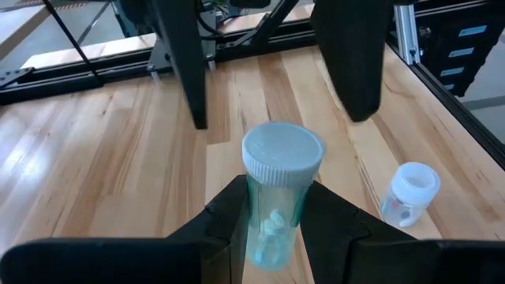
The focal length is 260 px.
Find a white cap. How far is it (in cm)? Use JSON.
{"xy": [282, 148], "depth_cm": 8.6}
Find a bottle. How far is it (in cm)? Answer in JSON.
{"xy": [414, 185], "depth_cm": 20.8}
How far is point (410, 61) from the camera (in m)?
0.408
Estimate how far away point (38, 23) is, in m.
0.363
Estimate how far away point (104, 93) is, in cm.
47.8
